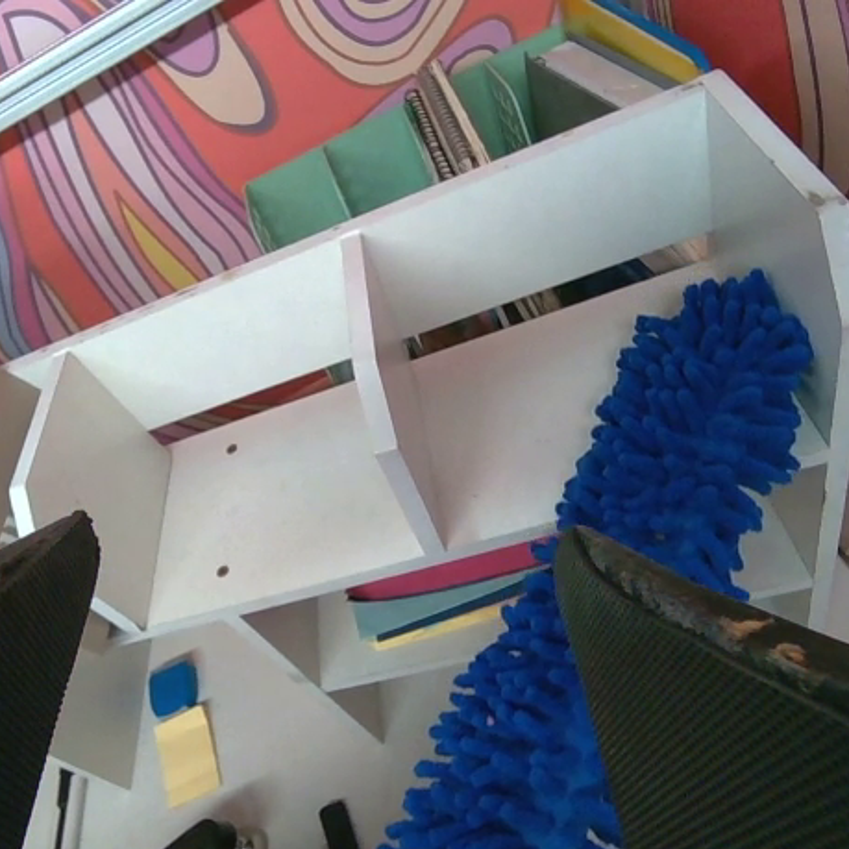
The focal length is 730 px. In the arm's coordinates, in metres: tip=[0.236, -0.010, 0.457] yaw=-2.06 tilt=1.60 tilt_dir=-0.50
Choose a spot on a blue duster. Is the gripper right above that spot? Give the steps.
Blue duster: at (509, 809)
Spot straight below the gripper: (525, 792)
Offset right in the picture ≈ -0.006 m
Offset up in the picture ≈ -0.006 m
Picture right, in the arm's axes = (cos(yaw), sin(yaw)) = (cos(-2.06), sin(-2.06)) = (-0.470, -0.883)
Picture up, in the arm's axes = (-sin(yaw), cos(yaw)) = (0.883, -0.470)
Move = offset right * picture right + offset up * picture up = -0.006 * (-0.470, -0.883) + (-0.006) * (0.883, -0.470) = (-0.002, 0.008) m
Target = tip + move = (0.236, -0.010) + (-0.002, 0.008) = (0.234, -0.002) m
Distance to move = sqrt((-0.002)^2 + 0.008^2) = 0.008 m
Lined up (within 0.02 m)? 0.008 < 0.02, so yes
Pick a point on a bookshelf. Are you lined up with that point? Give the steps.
Bookshelf: at (246, 555)
Spot straight below the gripper: (525, 792)
Offset right in the picture ≈ -0.145 m
Offset up in the picture ≈ 0.155 m
Picture right, in the arm's axes = (cos(yaw), sin(yaw)) = (cos(-2.06), sin(-2.06)) = (-0.470, -0.883)
Picture up, in the arm's axes = (-sin(yaw), cos(yaw)) = (0.883, -0.470)
Move = offset right * picture right + offset up * picture up = -0.145 * (-0.470, -0.883) + 0.155 * (0.883, -0.470) = (0.205, 0.055) m
Target = tip + move = (0.236, -0.010) + (0.205, 0.055) = (0.441, 0.045) m
Distance to move = sqrt(0.205^2 + 0.055^2) = 0.212 m
Lined up (within 0.02 m)? 0.212 >= 0.02, so no
